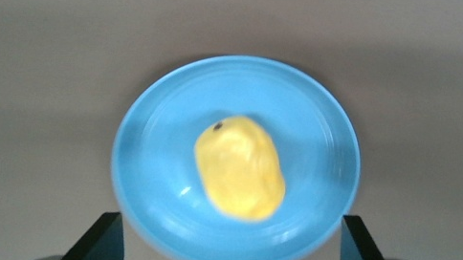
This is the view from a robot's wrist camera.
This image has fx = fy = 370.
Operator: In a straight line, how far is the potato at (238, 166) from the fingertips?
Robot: That's about 98 mm.
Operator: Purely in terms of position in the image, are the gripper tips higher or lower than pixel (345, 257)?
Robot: In the image, the gripper tips appear higher than pixel (345, 257).
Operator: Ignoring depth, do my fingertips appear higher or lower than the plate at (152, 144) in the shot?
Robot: In the shot, the fingertips appear lower than the plate at (152, 144).
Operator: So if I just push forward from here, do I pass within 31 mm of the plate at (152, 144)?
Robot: no
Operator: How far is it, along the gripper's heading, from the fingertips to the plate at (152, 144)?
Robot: Close to 137 mm.
